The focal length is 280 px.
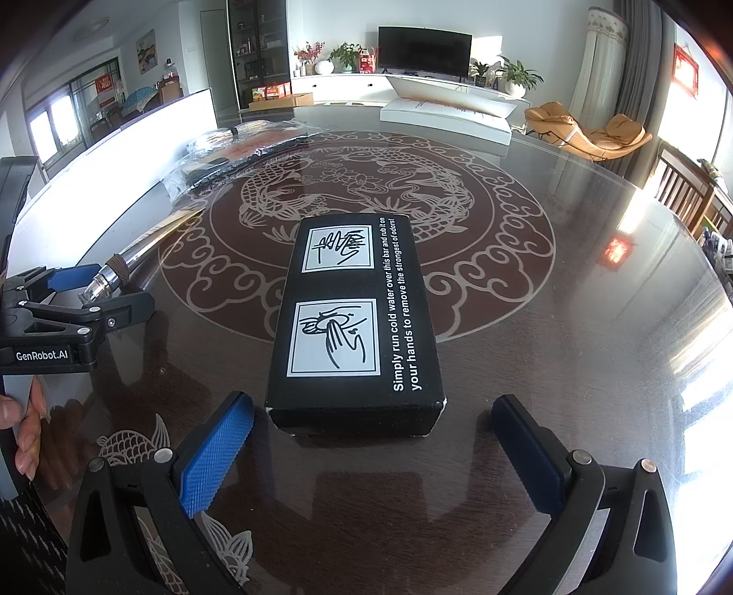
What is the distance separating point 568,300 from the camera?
153 millimetres

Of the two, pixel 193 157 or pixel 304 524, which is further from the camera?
pixel 193 157

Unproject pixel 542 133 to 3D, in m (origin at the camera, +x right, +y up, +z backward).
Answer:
(1.177, 1.245, -1.375)

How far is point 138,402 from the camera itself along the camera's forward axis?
0.109 metres

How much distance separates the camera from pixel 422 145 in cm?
29.9

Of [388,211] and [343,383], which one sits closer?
[343,383]

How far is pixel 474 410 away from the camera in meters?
0.114

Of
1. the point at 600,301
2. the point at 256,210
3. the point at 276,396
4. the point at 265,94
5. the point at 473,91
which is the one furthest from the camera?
the point at 265,94

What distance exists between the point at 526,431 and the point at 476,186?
0.232 m

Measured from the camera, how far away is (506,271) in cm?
16.6

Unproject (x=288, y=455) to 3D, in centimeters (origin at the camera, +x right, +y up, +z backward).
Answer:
(-3.4, -5.8, -10.2)

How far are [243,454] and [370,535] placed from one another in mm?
62

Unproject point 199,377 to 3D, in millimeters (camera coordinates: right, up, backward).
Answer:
(-87, -32, -121)

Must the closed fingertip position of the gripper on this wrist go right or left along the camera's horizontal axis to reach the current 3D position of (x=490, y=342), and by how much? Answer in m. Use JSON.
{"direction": "right", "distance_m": 0.060}

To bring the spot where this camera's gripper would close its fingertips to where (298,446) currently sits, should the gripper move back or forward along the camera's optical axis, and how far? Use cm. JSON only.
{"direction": "back", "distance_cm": 2.5}

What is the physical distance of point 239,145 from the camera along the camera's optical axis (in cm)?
28.9

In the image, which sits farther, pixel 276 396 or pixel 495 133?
pixel 495 133

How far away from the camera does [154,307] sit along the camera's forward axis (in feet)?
0.472

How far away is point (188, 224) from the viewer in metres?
0.204

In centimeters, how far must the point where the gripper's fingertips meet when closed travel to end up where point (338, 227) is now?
8.1

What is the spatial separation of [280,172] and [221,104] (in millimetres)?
4526

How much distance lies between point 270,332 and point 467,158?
292 millimetres

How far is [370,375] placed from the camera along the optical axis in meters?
0.088

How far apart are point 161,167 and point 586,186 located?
601 millimetres

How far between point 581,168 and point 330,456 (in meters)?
0.535

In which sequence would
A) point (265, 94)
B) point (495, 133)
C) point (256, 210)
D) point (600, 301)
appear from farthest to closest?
1. point (265, 94)
2. point (495, 133)
3. point (256, 210)
4. point (600, 301)

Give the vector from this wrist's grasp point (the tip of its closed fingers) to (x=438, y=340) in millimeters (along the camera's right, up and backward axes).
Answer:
(32, 24, -7)
